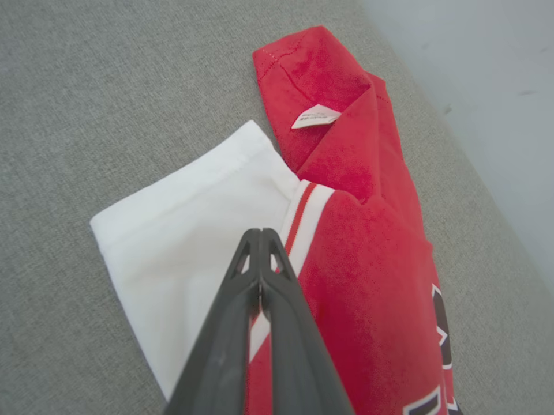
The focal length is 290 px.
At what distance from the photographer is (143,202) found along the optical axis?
0.137 metres

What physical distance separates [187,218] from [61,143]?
77mm

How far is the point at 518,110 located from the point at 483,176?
0.104m

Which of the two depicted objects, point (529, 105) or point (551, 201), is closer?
point (529, 105)

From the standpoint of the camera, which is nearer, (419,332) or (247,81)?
(419,332)

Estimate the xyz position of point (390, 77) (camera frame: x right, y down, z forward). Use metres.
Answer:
(0.095, -0.108, 0.235)

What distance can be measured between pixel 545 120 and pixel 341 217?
35.3 cm

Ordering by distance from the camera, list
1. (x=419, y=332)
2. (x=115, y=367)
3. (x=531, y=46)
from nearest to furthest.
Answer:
(x=419, y=332) → (x=115, y=367) → (x=531, y=46)

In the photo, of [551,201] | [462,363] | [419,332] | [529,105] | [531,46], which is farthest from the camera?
[551,201]

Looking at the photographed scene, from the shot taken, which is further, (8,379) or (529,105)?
(529,105)

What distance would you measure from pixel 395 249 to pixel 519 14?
1.108ft

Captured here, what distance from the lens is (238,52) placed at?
0.596 ft

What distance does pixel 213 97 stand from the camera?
16.9 centimetres

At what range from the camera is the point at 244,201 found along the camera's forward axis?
0.144 metres

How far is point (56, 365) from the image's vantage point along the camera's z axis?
4.92 inches

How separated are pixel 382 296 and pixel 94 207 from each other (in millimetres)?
140

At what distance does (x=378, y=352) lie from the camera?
0.109m

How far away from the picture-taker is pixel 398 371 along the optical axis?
0.107 m

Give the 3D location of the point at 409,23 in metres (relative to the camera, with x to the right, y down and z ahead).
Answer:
(0.174, -0.243, 0.367)

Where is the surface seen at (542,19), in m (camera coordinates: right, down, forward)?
(0.264, -0.187, 0.269)

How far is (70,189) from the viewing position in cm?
13.7

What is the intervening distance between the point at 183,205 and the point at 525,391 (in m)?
0.292

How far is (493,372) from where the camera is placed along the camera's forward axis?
0.206 m
